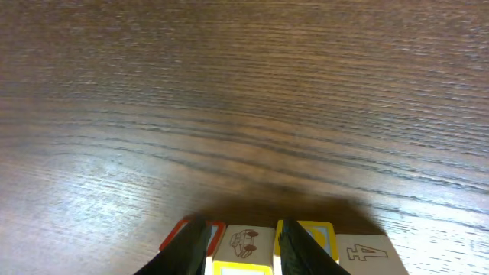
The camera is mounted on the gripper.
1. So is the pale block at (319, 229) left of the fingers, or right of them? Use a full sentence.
With respect to the fingers, the pale block at (319, 229) is located on the right.
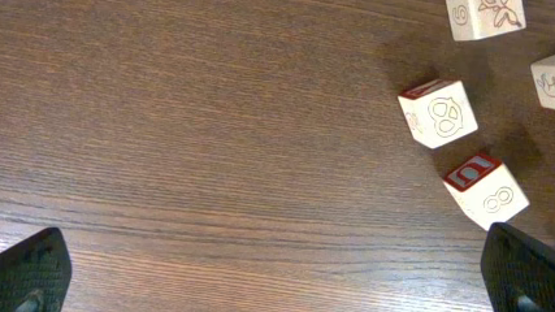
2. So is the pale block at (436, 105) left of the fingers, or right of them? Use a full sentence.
With respect to the fingers, the pale block at (436, 105) is located on the right.
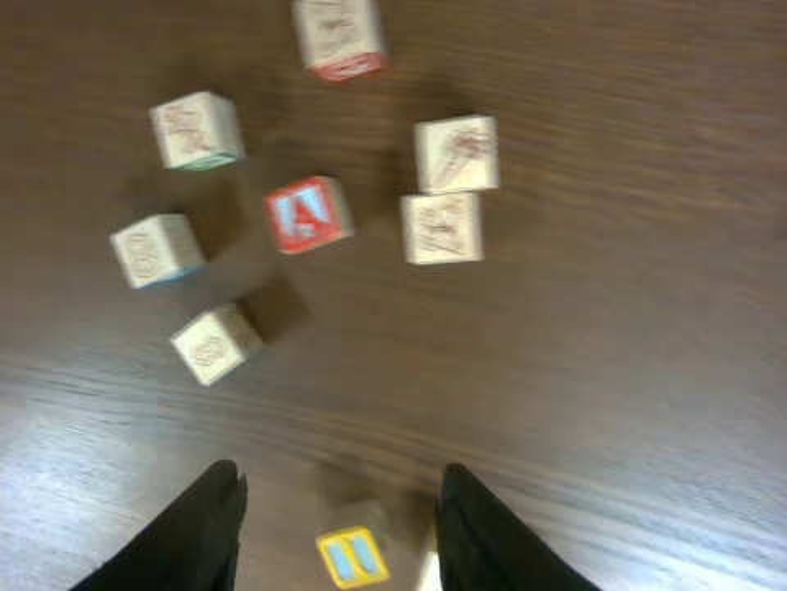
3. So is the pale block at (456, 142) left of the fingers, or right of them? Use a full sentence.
With respect to the fingers, the pale block at (456, 142) is located on the right.
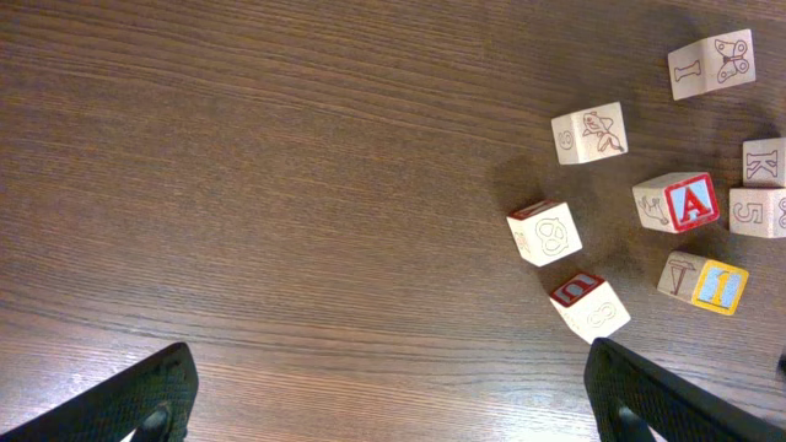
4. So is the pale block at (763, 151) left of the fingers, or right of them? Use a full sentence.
With respect to the fingers, the pale block at (763, 151) is located on the right.
